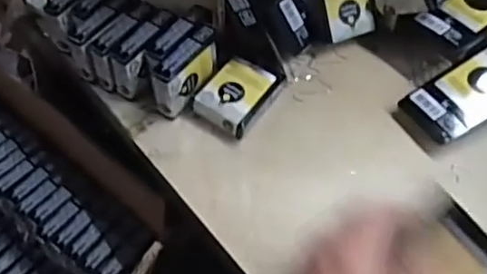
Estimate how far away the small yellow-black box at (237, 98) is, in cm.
49.6
